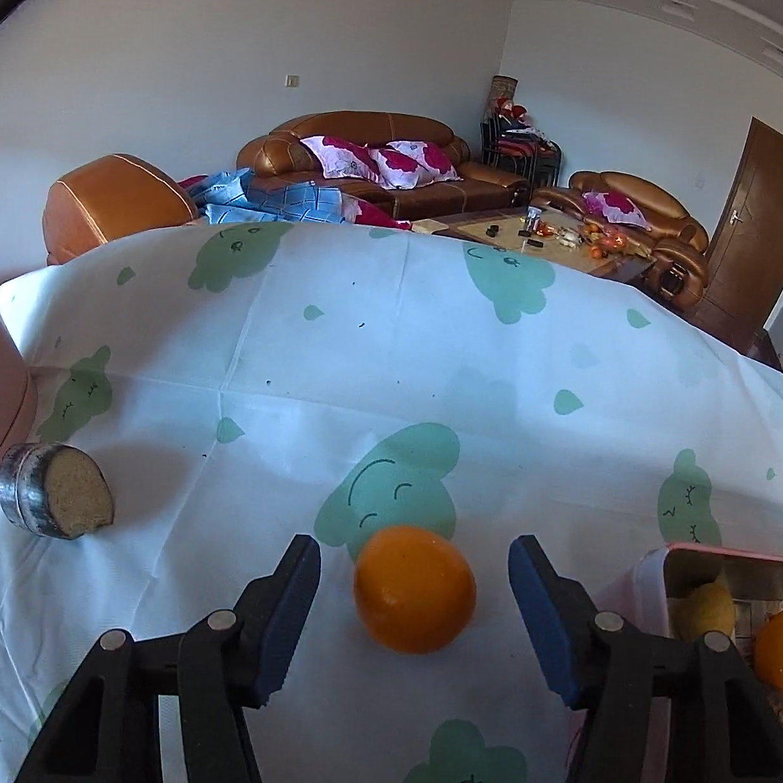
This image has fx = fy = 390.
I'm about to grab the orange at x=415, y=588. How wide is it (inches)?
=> roughly 1.3 in
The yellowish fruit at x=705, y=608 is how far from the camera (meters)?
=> roughly 0.107 m
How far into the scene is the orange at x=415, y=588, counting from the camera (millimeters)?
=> roughly 94 mm
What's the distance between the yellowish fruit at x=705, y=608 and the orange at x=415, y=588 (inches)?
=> roughly 4.4 in
